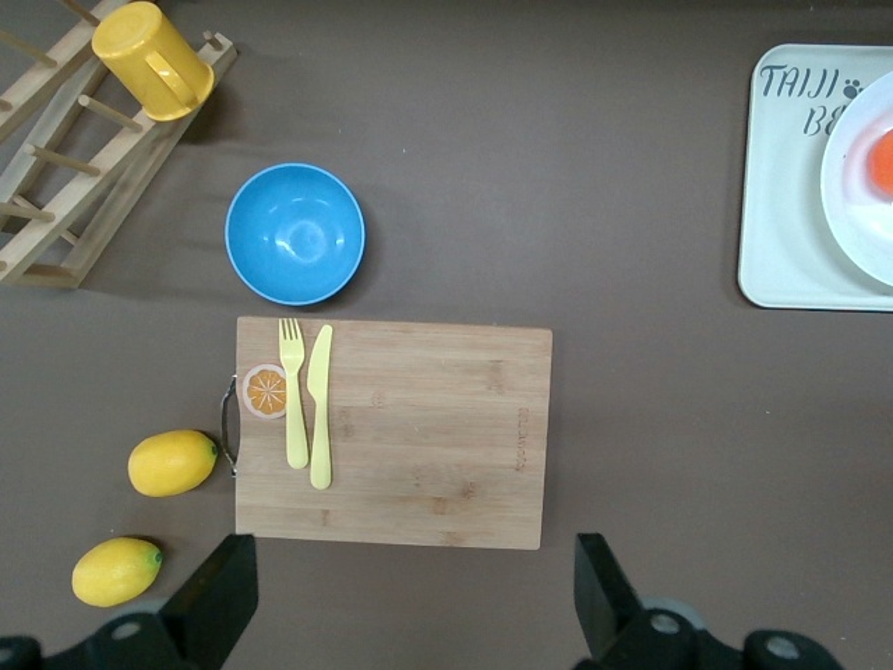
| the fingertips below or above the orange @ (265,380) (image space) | below |
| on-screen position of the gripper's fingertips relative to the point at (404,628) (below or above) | above |
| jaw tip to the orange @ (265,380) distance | 44.0 cm |
